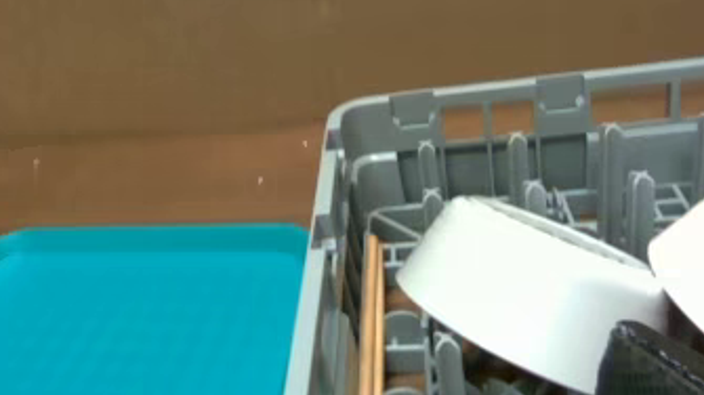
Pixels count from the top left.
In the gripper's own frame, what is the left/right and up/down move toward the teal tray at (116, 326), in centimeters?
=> left: 10.5 centimeters; down: 25.2 centimeters
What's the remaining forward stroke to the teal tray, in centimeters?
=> approx. 28.1 centimeters
